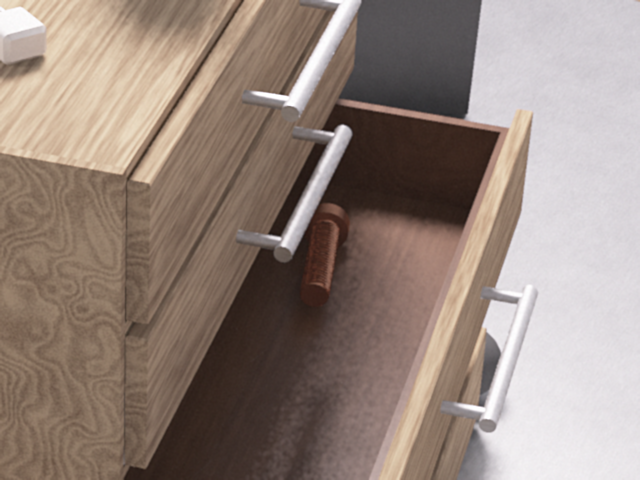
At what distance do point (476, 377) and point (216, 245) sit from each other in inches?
17.59

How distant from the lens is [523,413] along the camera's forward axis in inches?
69.50

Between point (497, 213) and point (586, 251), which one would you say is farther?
point (586, 251)

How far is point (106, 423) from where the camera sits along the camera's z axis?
1.197m

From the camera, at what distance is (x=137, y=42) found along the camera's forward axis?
123.1 cm

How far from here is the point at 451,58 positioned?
210.2 cm

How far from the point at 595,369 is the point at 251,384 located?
1.505 feet

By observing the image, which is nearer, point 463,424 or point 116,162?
point 116,162

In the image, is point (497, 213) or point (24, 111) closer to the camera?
point (24, 111)

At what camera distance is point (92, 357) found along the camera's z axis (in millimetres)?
1177

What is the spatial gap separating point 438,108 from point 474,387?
50.7 centimetres

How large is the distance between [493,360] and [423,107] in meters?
0.443

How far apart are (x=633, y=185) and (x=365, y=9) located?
0.291m

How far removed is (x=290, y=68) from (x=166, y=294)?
0.243m

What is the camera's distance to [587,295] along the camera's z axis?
75.19 inches

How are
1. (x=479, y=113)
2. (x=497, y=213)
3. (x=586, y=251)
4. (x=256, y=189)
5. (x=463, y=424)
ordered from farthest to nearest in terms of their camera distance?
(x=479, y=113) > (x=586, y=251) > (x=463, y=424) > (x=497, y=213) > (x=256, y=189)

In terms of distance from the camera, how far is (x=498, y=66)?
224.6cm

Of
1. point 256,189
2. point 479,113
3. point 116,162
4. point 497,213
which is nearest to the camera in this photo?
point 116,162

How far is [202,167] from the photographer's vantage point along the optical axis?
1.223 meters

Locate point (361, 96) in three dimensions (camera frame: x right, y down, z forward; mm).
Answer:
(39, -134, 2124)

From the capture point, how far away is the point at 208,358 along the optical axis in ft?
4.810

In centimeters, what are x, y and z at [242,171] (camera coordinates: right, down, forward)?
(-4.5, -4.0, 132.3)

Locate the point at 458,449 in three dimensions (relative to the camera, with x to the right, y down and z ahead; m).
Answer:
(0.101, 0.152, 1.654)
